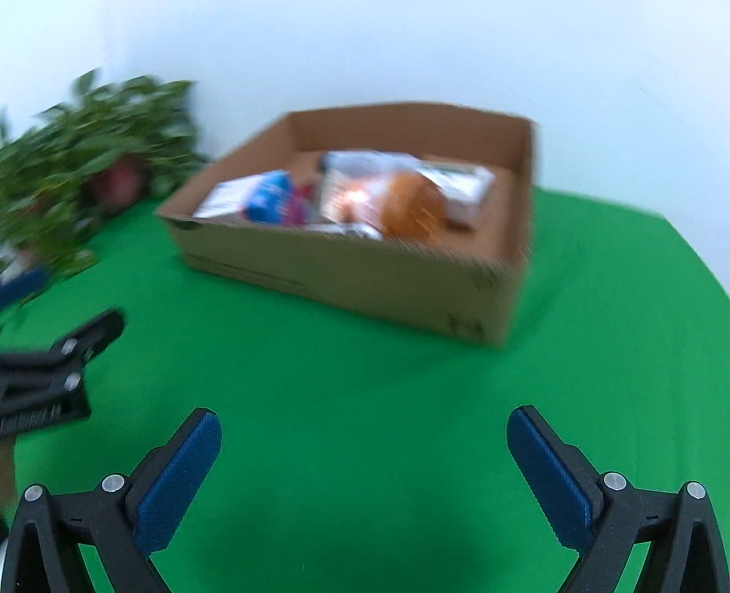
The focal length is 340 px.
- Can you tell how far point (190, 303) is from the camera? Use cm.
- 36.3cm
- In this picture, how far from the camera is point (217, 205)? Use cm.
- 37.7cm
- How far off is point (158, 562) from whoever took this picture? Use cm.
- 16.2cm
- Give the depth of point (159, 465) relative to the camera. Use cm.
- 6.1cm
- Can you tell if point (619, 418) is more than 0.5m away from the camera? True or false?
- false
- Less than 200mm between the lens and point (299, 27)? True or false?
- false
